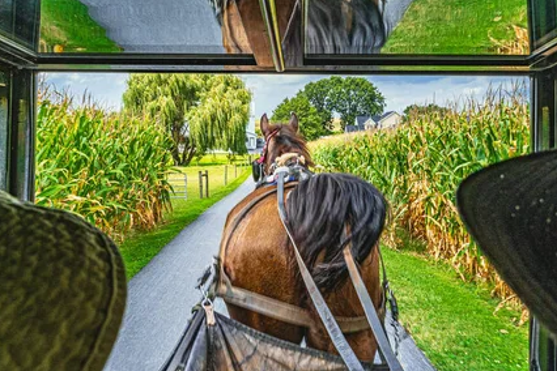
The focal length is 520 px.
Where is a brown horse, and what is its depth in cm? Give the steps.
Pixel: (314, 239)
Edges: (293, 116), (322, 349)
Size in the image = √((322 - 293)² + (349 - 116)²) = 235 px
Real size ≈ 110.0 cm
Depth = focal length × real size / size in the image = 520 × 110.0 / 235 = 243.4 cm
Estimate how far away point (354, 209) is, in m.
2.37
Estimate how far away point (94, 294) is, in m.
0.86
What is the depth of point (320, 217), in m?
2.38
